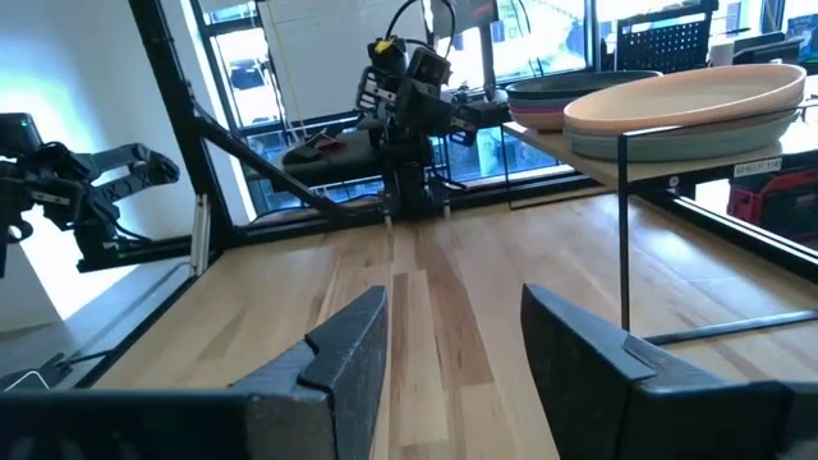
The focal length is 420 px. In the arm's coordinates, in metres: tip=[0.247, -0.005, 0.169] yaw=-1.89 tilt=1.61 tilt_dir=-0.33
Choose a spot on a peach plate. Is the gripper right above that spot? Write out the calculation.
Peach plate: at (720, 93)
Going straight down, the gripper lands: below the picture
Offset right in the picture ≈ 0.287 m
Offset up in the picture ≈ 0.320 m
Picture right, in the arm's axes = (cos(yaw), sin(yaw)) = (cos(-1.89), sin(-1.89)) = (-0.314, -0.949)
Picture up, in the arm's axes = (-sin(yaw), cos(yaw)) = (0.949, -0.314)
Move = offset right × picture right + offset up × picture up = 0.287 × (-0.314, -0.949) + 0.320 × (0.949, -0.314) = (0.214, -0.373) m
Goal = tip + move = (0.247, -0.005) + (0.214, -0.373) = (0.461, -0.378) m
Distance to move = √(0.214² + (-0.373)²) = 0.430 m
Lined up (within 0.02 m)? 0.430 ≥ 0.02, so no
